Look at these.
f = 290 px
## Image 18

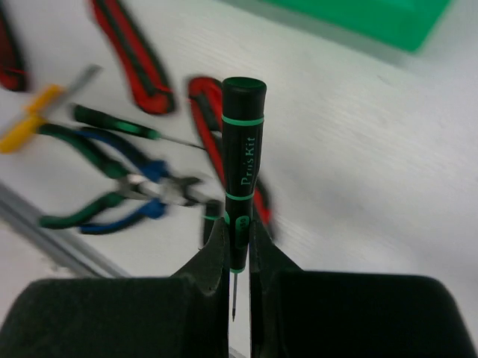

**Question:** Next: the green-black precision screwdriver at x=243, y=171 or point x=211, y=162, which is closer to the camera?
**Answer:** The green-black precision screwdriver at x=243, y=171

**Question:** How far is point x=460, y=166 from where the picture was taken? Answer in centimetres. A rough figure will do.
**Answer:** 21 cm

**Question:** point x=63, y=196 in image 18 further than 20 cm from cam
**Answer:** Yes

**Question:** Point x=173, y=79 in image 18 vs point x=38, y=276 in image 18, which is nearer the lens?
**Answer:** Point x=173, y=79 in image 18

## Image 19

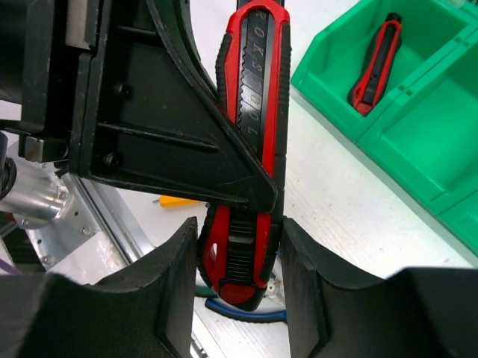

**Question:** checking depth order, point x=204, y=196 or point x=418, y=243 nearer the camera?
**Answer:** Point x=204, y=196

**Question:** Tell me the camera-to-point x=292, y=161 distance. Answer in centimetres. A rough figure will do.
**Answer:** 38 cm

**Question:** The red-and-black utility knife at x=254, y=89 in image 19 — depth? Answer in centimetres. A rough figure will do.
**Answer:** 13 cm

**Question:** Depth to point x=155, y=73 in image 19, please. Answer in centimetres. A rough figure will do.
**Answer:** 12 cm

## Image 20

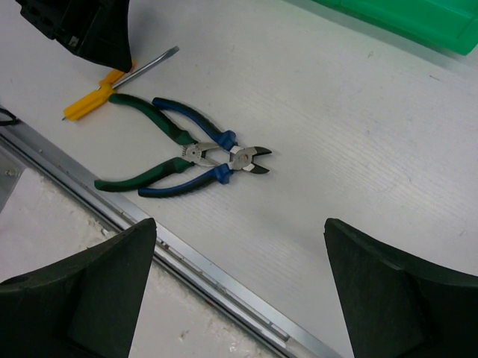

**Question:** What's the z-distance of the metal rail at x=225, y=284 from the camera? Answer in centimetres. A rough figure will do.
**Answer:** 31 cm

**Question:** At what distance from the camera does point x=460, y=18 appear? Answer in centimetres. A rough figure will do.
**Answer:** 23 cm

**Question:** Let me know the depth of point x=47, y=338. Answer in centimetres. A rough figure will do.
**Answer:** 7 cm

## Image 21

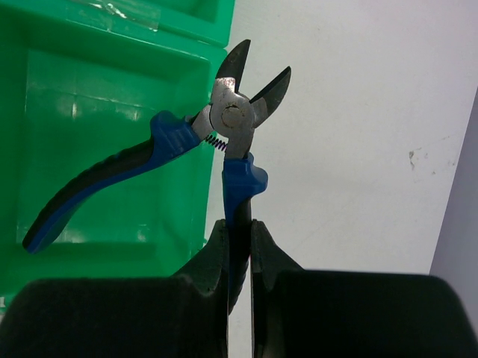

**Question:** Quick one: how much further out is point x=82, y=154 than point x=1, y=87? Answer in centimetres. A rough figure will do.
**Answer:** 5 cm

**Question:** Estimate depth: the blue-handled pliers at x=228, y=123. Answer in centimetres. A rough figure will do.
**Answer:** 11 cm

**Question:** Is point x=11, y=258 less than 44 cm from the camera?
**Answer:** Yes

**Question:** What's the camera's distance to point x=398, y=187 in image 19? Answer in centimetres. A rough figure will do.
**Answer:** 36 cm

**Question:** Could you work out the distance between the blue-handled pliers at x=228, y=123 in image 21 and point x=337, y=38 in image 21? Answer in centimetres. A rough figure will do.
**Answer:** 24 cm

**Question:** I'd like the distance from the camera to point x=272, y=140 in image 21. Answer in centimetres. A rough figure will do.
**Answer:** 28 cm

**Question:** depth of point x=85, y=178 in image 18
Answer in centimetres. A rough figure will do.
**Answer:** 31 cm

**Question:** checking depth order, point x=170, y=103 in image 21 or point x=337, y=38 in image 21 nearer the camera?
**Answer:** Point x=170, y=103 in image 21

